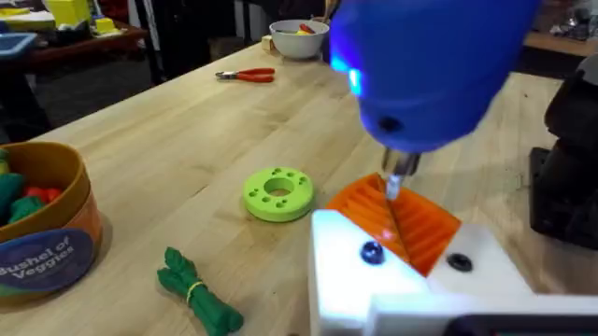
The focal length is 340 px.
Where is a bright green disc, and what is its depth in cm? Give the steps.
Position in the image: (275, 181)
Endpoints: (243, 194), (313, 194)
Size in pixels = 313 − 243 = 70 px
Physical size ≈ 8.5 cm
Depth = focal length × physical size / size in pixels = 340 × 8.5 / 70 = 41.3 cm
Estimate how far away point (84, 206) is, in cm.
31.4
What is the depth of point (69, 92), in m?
2.891
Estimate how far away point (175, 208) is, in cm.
41.8
